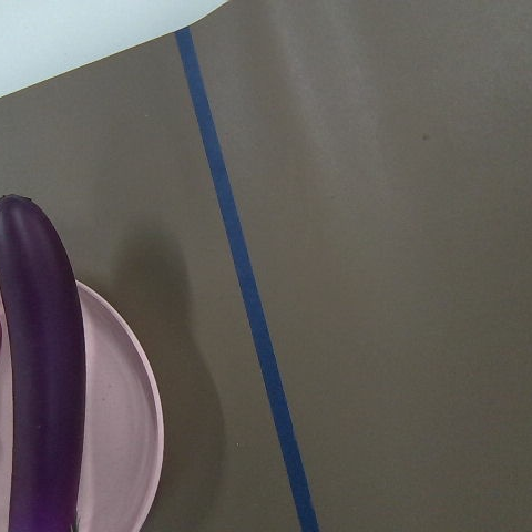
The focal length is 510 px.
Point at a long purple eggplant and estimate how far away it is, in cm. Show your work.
Location: (32, 265)
Opposite edges: (12, 365), (85, 360)
Span in pixels = √((85 - 12)² + (365 - 360)²) = 73 px
Actual span ≈ 3.7 cm
Depth = focal length · actual span / span in pixels = 510 · 3.7 / 73 = 25.8 cm
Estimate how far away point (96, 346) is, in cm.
32.9
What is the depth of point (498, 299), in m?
0.28
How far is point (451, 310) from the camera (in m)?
0.29
